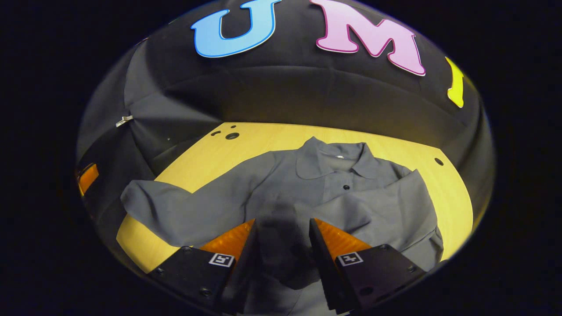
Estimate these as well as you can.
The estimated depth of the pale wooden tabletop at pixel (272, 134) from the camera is 19 inches.
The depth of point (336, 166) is 13 inches.
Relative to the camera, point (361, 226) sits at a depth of 7 inches.
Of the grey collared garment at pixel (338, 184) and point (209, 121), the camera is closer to the grey collared garment at pixel (338, 184).
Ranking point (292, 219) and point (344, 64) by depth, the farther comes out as point (344, 64).
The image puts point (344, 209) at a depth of 9 inches.
